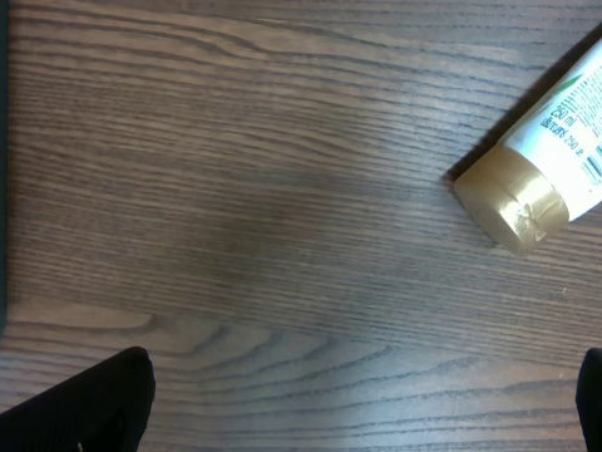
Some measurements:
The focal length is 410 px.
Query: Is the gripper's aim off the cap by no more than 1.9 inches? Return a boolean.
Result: false
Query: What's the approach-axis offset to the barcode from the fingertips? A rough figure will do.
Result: 4 inches
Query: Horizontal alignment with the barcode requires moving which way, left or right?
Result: right
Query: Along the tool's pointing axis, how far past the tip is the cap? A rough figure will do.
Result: 4 inches
